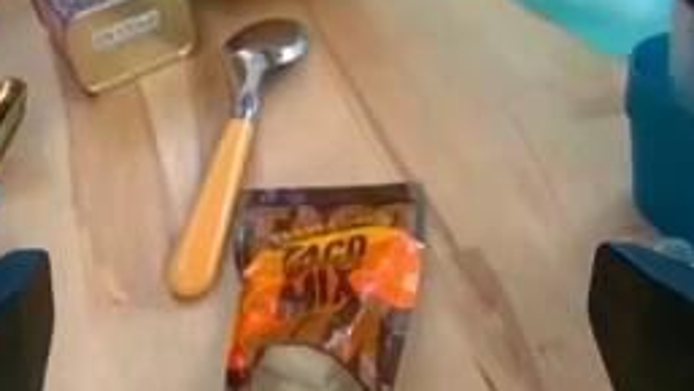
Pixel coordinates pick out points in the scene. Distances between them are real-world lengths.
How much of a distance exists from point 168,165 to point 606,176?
0.626 feet

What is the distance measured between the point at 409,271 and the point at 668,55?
11.8 centimetres

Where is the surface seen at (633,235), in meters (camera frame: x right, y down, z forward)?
(0.109, 0.015, 0.351)

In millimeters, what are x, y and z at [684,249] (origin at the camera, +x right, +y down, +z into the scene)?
(118, 19, 325)

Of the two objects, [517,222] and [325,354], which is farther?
[517,222]

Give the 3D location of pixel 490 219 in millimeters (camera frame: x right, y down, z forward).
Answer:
(57, 9, 364)

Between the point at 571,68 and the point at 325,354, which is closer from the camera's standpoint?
the point at 325,354

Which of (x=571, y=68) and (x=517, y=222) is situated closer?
(x=517, y=222)

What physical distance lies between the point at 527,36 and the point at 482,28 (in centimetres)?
2.4

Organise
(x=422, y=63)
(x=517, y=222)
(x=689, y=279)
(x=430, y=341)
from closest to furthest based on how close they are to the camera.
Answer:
(x=689, y=279), (x=430, y=341), (x=517, y=222), (x=422, y=63)

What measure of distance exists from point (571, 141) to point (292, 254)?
0.135m

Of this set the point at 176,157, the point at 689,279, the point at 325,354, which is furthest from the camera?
the point at 176,157

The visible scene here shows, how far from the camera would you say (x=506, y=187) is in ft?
1.232

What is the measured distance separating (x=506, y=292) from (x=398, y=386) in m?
0.057

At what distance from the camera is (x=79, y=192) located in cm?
39.4

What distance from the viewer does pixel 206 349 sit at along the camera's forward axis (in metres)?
0.329

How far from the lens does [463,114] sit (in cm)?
41.0

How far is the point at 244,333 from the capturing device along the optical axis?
30.8 cm

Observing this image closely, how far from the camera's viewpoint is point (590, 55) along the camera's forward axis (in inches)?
17.01

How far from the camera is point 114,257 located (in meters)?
0.365

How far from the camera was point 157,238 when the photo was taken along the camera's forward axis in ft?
1.217

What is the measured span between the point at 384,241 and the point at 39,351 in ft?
0.814

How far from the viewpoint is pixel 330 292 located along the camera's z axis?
31.0cm
